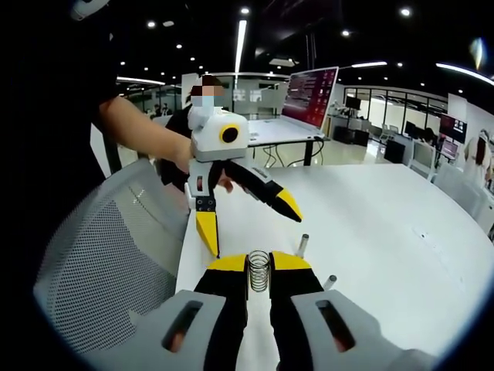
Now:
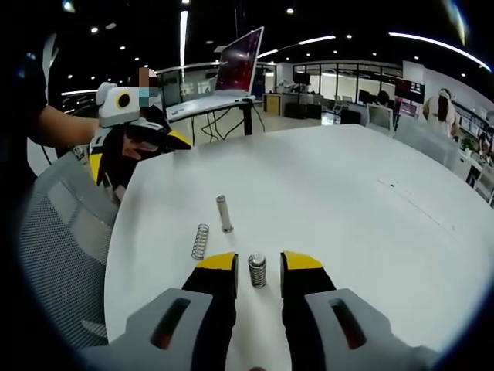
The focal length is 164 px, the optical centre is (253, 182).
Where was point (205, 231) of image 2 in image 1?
hidden
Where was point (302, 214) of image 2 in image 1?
[354, 253]
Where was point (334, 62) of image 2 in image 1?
[384, 88]
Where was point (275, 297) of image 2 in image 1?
hidden
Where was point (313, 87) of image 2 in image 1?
[362, 112]
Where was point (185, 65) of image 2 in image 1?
[240, 72]
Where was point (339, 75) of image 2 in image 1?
[388, 102]
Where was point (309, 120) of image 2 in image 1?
[356, 146]
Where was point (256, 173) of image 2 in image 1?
[320, 210]
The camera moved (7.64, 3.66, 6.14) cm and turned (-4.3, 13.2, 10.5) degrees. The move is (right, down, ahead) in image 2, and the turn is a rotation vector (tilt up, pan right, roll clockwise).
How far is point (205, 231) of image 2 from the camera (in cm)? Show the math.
In image 1: hidden, so can't triangulate
Depth ≈ 21.5 cm
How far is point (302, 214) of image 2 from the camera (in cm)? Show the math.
In image 1: (354, 253)
Lens distortion: too large to triangulate
Depth ≈ 24.4 cm
